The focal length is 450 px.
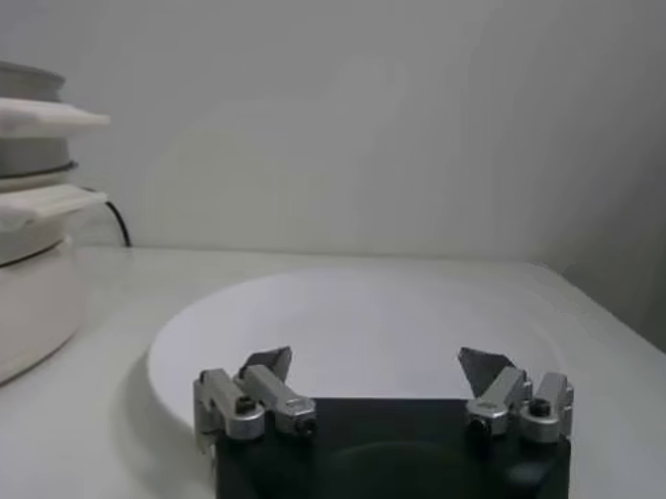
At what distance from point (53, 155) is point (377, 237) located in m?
0.422

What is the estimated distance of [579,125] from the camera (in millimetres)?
604

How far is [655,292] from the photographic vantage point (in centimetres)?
67.0

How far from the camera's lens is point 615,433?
28.5 centimetres

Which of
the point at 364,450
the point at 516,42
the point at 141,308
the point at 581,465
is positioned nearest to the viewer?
the point at 364,450

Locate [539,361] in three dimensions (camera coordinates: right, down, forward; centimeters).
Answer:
(16.3, 8.8, 34.1)

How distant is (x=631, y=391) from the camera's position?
33.2 cm

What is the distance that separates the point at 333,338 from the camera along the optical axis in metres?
0.402

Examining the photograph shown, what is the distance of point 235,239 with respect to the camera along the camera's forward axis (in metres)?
0.665

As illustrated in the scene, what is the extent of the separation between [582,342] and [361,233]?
335 millimetres

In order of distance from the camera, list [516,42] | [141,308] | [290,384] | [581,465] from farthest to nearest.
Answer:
[516,42]
[141,308]
[290,384]
[581,465]

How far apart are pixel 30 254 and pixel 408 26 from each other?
0.498 meters

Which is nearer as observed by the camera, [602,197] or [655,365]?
[655,365]

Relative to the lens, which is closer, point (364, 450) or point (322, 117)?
point (364, 450)

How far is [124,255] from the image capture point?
2.094ft

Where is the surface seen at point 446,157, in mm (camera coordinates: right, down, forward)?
(162, -130, 622)

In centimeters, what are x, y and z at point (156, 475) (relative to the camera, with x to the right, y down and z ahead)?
(-9.9, 12.7, 25.3)

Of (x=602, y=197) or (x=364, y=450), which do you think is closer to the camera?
(x=364, y=450)

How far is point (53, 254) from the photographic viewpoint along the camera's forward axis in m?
0.362

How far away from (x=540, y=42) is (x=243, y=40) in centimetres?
39.5

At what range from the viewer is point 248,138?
62.6 centimetres

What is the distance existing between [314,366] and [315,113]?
0.379m

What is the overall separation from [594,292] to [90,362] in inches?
26.86
